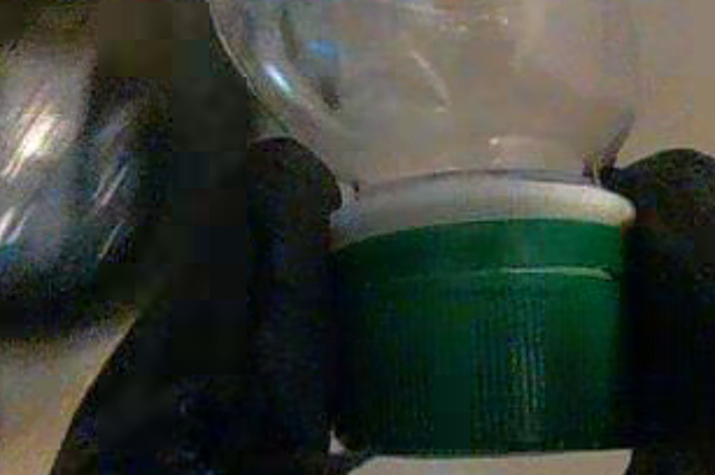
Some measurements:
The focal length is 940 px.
Input: What depth does the camera see the green cap located at [480, 324] at?
Output: The green cap located at [480, 324] lies at roughly 75 mm from the camera.
Input: Looking at the picture, what's the actual width of the green cap located at [480, 324]?
Output: To grasp the green cap located at [480, 324], the gripper must open about 23 mm.
